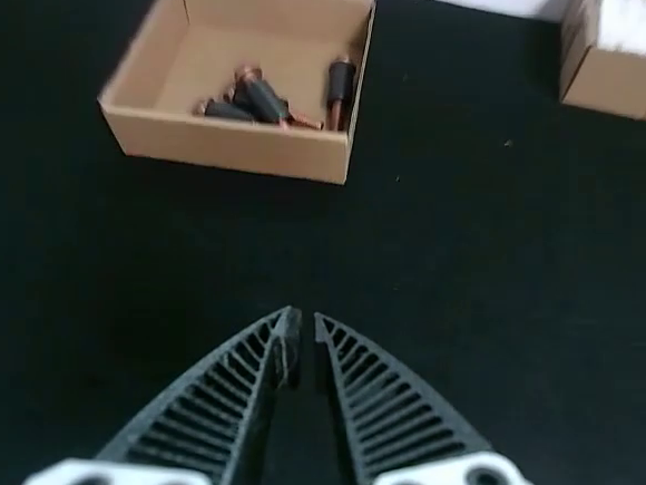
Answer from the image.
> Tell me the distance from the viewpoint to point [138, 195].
approximately 0.359 metres
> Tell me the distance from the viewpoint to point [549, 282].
approximately 0.334 metres
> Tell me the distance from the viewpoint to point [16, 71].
approximately 0.422 metres
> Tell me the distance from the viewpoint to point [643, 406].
approximately 0.295 metres
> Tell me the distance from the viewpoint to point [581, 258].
approximately 0.345 metres
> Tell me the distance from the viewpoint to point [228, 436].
approximately 0.091 metres
